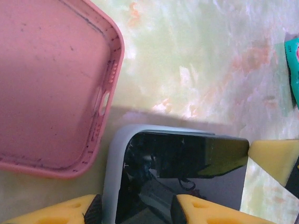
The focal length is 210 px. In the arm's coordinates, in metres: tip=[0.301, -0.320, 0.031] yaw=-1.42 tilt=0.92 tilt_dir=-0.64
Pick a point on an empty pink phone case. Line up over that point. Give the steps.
Empty pink phone case: at (29, 79)
Going straight down, the gripper lands at: (131, 189)
Error right in the image ≈ -0.046 m
Error up in the image ≈ 0.045 m
Image right, in the arm's axes = (cos(yaw), sin(yaw)) = (cos(-1.42), sin(-1.42)) = (0.150, -0.989)
Image up, in the arm's axes = (-sin(yaw), cos(yaw)) = (0.989, 0.150)
Move = error right × image right + error up × image up = -0.046 × (0.150, -0.989) + 0.045 × (0.989, 0.150) = (0.038, 0.052) m
Goal = tip + move = (0.301, -0.320) + (0.038, 0.052) = (0.339, -0.268) m
Distance to move = √(0.038² + 0.052²) = 0.064 m
Lined up to begin with (within 0.02 m)? 0.064 ≥ 0.02, so no
